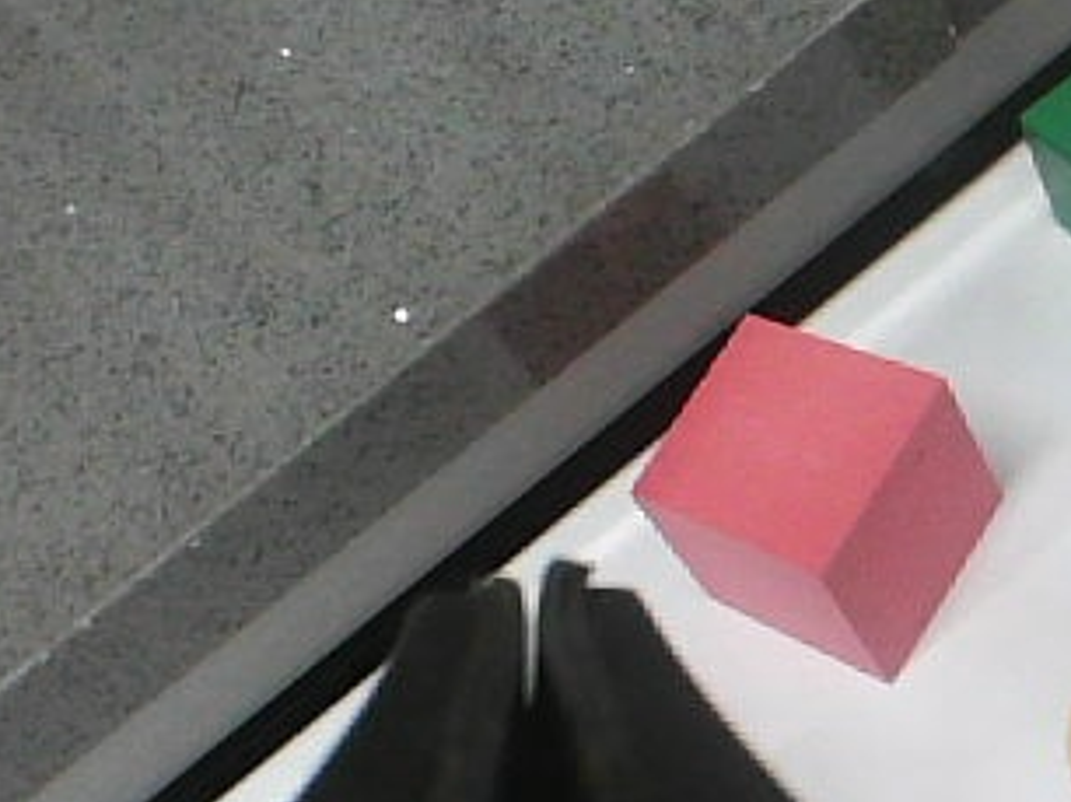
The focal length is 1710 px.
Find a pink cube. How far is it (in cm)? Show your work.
Pixel: (820, 488)
Edges: (684, 407), (962, 563)
Apparent size = sqrt((962 - 684)^2 + (563 - 407)^2) = 319 px
Actual size ≈ 8.2 cm
Distance from the camera = focal length * actual size / apparent size = 1710 * 8.2 / 319 = 44.0 cm
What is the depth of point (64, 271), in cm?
54.8
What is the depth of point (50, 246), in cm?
56.1
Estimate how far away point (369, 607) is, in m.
0.519
